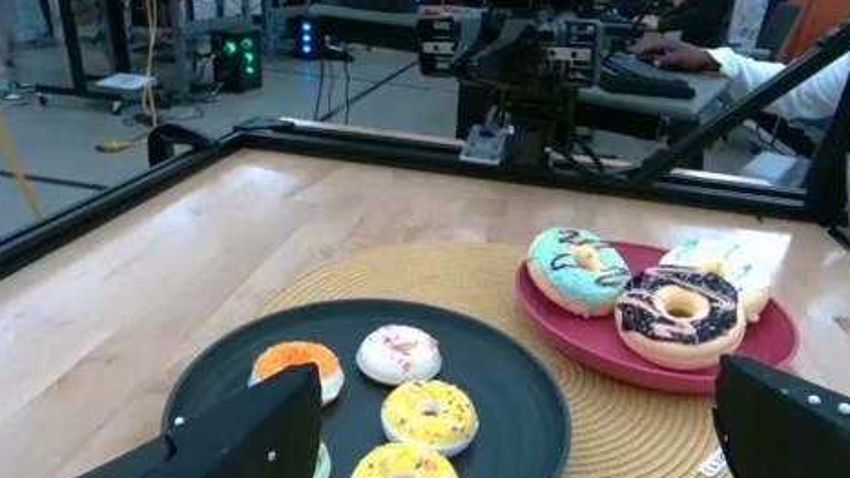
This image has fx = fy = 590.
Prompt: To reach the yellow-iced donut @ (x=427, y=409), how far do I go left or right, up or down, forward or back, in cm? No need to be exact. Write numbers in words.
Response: Left: three centimetres, then down: eleven centimetres, then forward: sixteen centimetres

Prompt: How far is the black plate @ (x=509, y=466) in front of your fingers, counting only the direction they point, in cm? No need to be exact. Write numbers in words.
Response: Fourteen centimetres

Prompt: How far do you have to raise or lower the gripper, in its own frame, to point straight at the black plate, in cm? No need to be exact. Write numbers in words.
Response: Down: thirteen centimetres

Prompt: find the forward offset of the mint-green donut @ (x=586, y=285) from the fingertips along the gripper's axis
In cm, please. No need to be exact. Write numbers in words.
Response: Thirty centimetres

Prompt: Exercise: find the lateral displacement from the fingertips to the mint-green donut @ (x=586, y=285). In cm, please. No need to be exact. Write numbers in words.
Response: Right: eight centimetres

